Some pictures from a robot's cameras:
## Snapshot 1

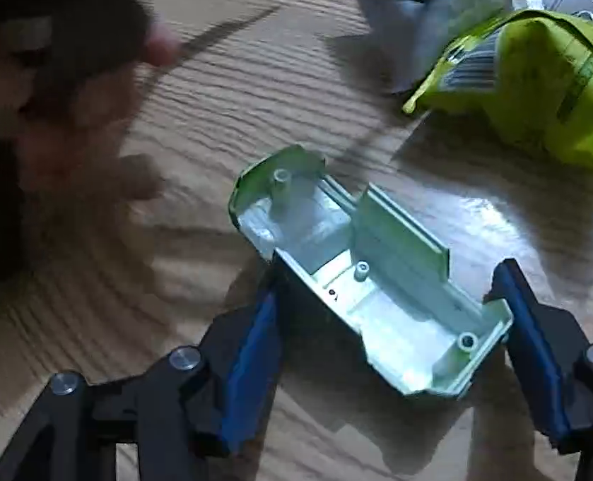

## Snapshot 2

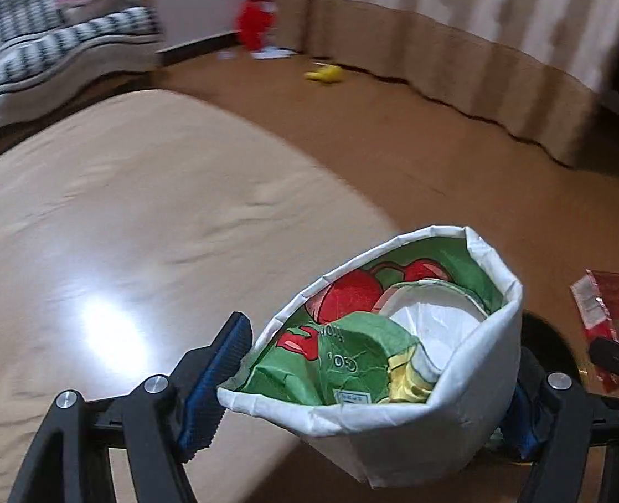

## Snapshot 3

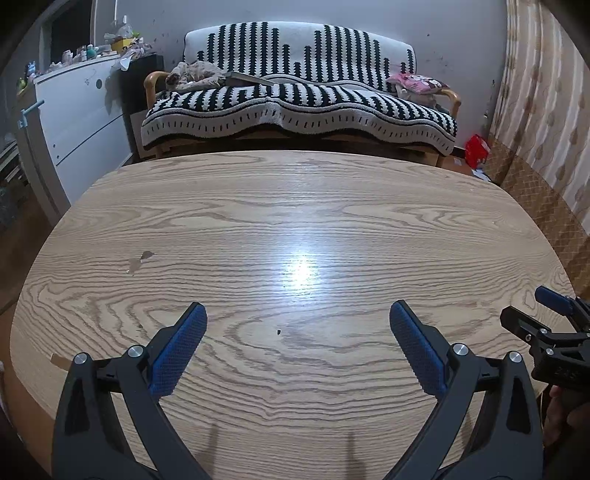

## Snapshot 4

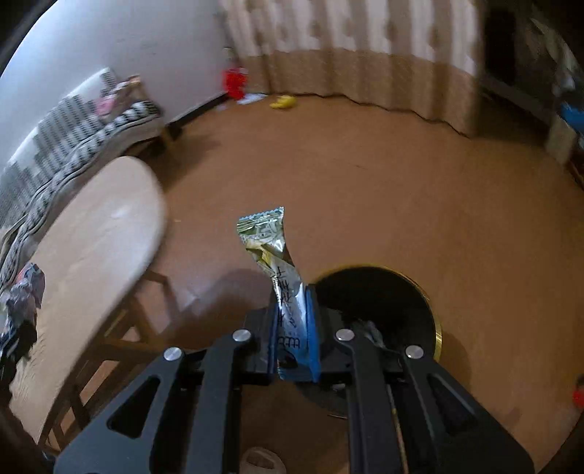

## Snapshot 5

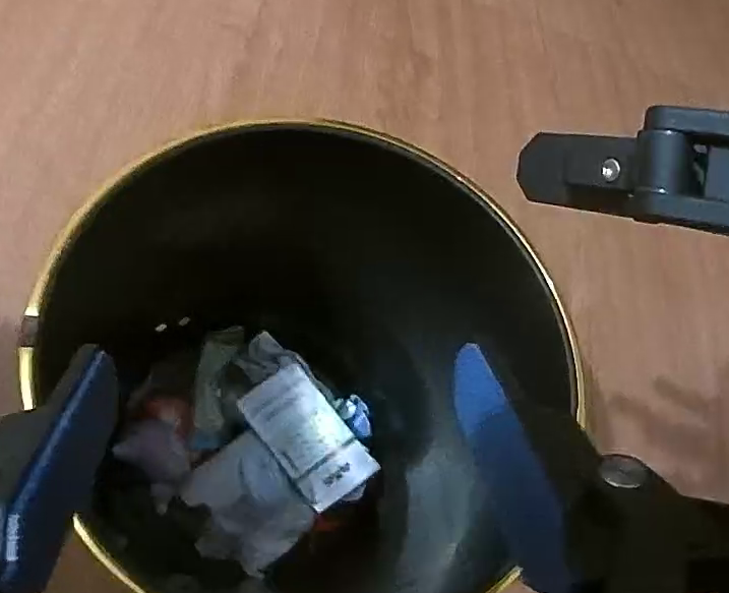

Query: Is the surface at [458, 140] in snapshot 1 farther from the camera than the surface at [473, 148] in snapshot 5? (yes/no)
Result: no
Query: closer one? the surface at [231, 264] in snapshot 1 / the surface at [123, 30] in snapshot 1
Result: the surface at [123, 30] in snapshot 1
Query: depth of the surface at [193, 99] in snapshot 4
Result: 1.670 m
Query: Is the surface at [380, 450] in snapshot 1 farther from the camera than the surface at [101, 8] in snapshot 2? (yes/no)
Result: no
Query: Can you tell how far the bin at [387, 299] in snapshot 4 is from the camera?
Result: 0.394 m
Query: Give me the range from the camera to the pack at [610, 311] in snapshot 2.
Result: 0.155 m
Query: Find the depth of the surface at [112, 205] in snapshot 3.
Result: 0.312 m
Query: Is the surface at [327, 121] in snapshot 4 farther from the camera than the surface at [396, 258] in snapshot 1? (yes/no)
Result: yes
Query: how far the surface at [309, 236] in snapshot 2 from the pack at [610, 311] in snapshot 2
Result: 0.227 m
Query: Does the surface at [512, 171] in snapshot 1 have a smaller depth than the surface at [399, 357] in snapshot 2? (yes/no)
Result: no
